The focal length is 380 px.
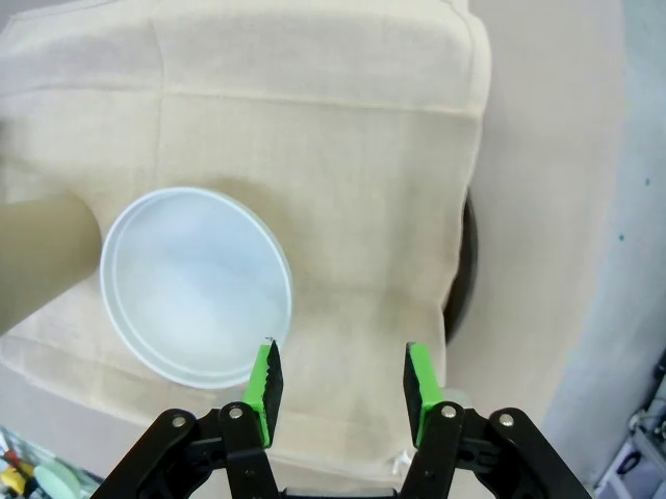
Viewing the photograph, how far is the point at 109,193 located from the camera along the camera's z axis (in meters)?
0.25

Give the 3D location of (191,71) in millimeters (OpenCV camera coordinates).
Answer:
(-87, -126, 218)

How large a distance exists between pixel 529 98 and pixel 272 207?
17.3 cm

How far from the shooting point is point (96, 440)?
0.35 metres

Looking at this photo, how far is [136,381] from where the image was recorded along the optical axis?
29.9cm

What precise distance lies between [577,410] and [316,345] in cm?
131.8

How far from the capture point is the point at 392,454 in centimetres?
26.9

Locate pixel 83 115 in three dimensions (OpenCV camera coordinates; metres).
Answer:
(-0.191, -0.115, 0.242)

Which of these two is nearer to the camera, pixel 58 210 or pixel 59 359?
pixel 58 210

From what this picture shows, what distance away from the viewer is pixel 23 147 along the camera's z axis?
26.3cm

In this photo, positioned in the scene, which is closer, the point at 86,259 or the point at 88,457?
the point at 86,259

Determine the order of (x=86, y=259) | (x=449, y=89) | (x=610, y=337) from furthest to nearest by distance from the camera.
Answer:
(x=610, y=337) → (x=86, y=259) → (x=449, y=89)

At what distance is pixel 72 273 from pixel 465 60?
29.6 cm

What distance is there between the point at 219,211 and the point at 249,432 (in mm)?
158

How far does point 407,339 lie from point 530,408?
11.7 cm

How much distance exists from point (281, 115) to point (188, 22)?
0.326 feet

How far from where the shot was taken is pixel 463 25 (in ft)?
0.60

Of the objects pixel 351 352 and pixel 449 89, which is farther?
pixel 351 352

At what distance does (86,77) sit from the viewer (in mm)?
233

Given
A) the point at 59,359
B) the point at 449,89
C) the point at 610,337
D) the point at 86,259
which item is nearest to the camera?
the point at 449,89

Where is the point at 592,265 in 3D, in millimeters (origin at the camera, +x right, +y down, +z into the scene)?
(177, 3, 207)

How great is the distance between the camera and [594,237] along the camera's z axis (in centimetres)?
20.2

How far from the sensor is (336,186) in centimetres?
22.4
